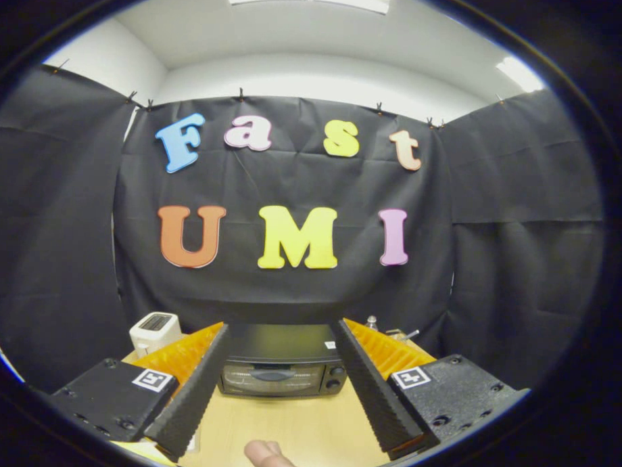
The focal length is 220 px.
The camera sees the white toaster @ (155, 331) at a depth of 47.3 centimeters.
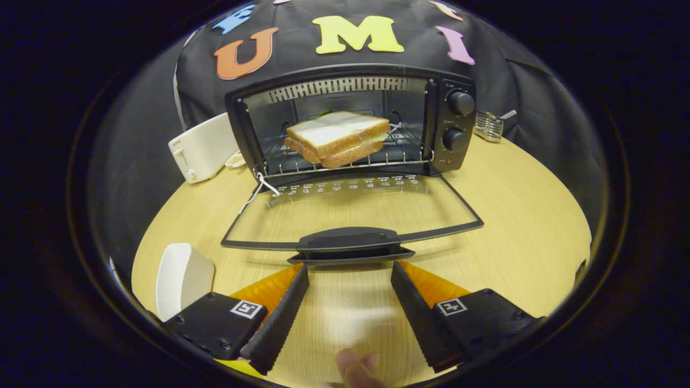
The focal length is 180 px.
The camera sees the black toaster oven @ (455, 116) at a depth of 17.0 centimeters.
